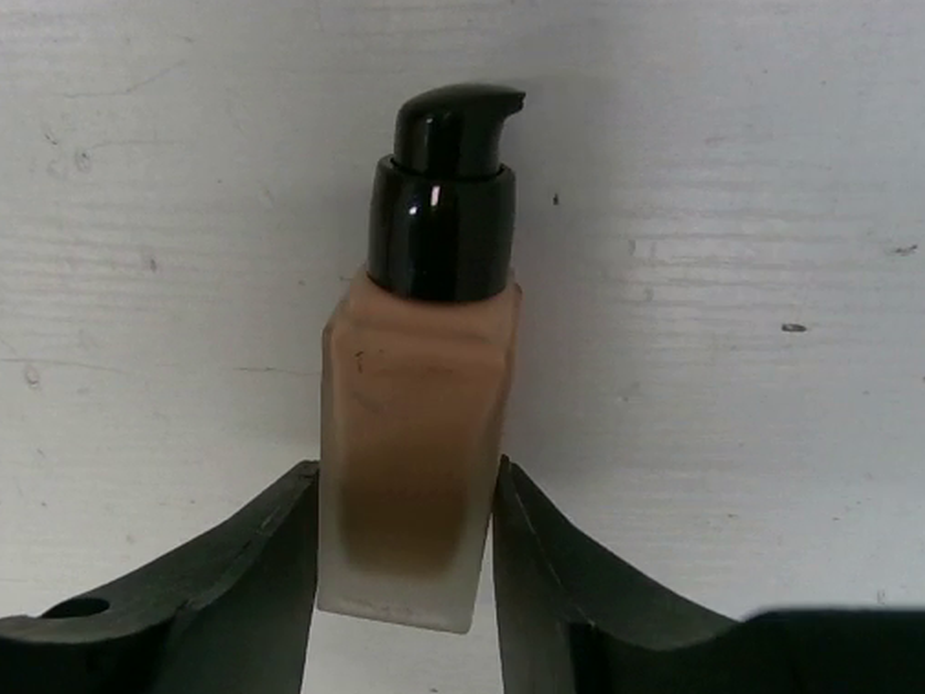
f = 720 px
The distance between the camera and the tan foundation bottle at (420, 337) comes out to 0.11 m.
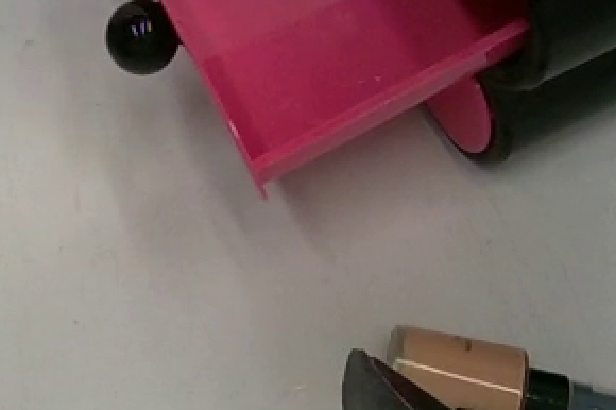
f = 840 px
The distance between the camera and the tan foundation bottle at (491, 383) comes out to 0.32 m.
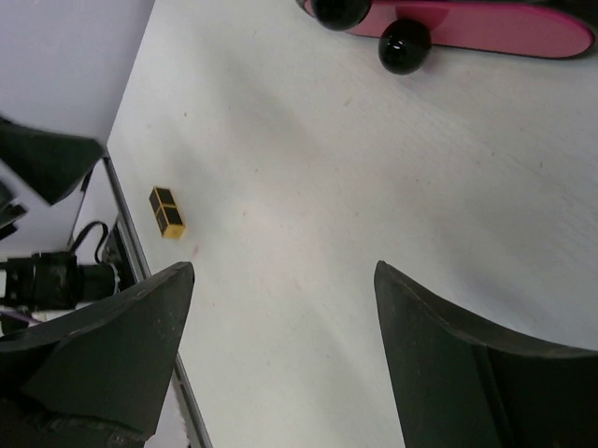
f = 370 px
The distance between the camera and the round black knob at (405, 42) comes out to 0.21 m.
